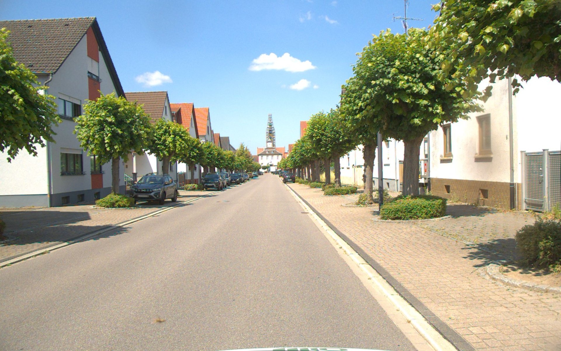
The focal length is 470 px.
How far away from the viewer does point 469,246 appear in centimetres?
885

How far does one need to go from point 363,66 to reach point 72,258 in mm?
8278

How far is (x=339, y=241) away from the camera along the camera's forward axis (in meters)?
10.7

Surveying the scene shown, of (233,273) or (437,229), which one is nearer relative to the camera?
(233,273)

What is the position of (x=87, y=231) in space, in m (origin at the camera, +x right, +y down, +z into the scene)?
(-5.65, 1.61, 13.51)

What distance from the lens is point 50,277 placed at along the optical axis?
7.34 meters

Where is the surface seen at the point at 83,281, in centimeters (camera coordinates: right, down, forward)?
(-296, 152, 694)

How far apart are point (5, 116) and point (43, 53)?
14.3 meters

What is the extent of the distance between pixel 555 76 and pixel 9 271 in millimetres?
8826

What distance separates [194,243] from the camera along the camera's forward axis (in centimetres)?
1017

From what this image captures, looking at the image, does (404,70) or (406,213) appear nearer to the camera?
(404,70)

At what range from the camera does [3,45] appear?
11206 millimetres

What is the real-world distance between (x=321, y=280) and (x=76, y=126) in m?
18.8

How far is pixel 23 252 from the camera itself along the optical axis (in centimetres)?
993

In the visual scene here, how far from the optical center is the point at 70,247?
10765 mm

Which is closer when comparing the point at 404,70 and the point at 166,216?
the point at 404,70

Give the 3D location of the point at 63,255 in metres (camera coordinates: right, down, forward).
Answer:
(-4.58, 1.62, 9.74)

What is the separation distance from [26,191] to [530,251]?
2250 centimetres

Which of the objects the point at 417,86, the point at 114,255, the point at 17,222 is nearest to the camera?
the point at 114,255

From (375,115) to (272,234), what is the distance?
5.38m

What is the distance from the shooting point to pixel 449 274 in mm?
6769

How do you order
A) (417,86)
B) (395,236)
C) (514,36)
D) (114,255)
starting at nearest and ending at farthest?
(514,36) < (114,255) < (395,236) < (417,86)

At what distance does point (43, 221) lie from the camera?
602 inches
